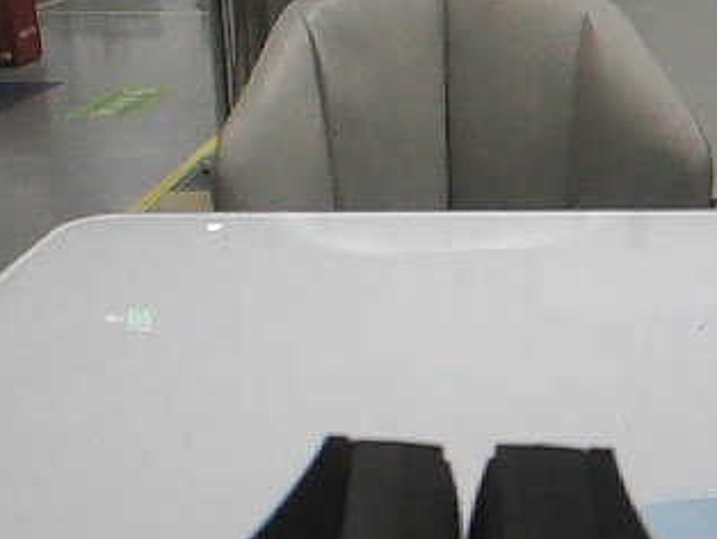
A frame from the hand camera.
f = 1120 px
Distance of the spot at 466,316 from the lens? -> 69.8cm
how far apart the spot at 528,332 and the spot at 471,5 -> 59.6cm
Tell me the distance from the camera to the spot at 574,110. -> 113.4cm
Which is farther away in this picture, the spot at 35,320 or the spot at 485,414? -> the spot at 35,320
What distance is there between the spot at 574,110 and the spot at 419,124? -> 16.3cm
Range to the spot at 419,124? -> 117.4cm
